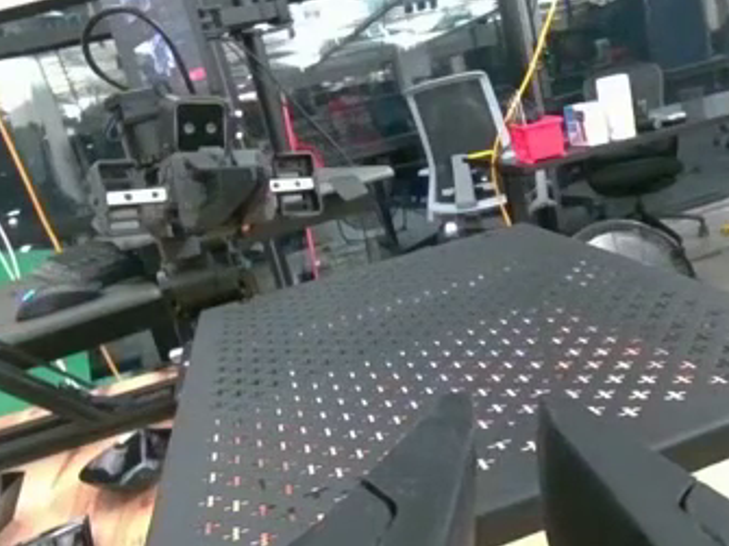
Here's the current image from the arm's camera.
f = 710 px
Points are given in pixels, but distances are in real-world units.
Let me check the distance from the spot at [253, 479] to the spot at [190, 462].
3.6cm.
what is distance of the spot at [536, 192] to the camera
282.3cm.
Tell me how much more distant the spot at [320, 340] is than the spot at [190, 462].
9.8cm.
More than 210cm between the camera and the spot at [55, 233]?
Yes.
